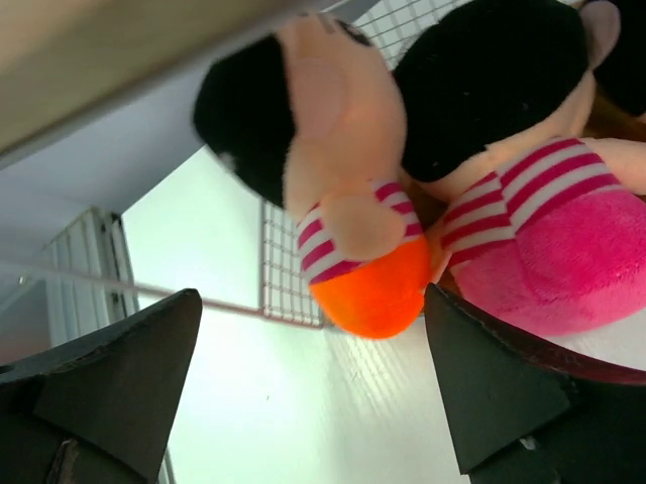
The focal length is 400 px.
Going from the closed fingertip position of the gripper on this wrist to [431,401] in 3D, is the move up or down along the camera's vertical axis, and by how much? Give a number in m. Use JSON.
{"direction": "down", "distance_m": 0.076}

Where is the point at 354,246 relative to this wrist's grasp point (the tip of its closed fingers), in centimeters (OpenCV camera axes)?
(1.8, -1.8, 2.8)

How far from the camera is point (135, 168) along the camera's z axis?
44.6 cm

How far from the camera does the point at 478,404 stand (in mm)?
97

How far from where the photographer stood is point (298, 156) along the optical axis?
0.583ft

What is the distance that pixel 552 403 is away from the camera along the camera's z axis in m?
0.07

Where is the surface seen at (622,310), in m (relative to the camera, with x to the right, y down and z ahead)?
(0.112, 0.025, 0.148)

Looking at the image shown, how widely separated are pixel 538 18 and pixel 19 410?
22.2cm

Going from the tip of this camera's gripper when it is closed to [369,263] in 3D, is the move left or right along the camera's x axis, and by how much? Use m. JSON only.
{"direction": "right", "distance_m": 0.025}

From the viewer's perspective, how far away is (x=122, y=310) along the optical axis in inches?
15.92

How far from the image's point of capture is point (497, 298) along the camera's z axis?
17.0cm

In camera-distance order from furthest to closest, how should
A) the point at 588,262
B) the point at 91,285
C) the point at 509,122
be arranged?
the point at 91,285, the point at 509,122, the point at 588,262

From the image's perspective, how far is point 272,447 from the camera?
0.28 meters

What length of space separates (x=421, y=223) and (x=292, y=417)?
0.552 ft

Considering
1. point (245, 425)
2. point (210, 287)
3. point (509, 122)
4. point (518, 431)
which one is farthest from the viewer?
point (210, 287)

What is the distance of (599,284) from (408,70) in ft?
0.42

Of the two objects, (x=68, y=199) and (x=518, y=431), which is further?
(x=68, y=199)

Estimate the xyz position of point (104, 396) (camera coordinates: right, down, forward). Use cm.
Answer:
(-4.8, 3.3, 8.5)

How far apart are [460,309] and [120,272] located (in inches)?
15.72

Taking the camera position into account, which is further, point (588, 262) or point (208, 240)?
point (208, 240)

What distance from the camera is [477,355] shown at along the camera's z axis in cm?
9.7

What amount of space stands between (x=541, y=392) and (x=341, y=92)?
0.14 m

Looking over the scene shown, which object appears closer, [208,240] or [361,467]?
[361,467]

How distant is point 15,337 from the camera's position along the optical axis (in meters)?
0.47

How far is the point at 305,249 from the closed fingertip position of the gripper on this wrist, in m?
0.05

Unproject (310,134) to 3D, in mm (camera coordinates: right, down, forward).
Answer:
(-6, -48, 172)

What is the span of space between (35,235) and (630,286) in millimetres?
560
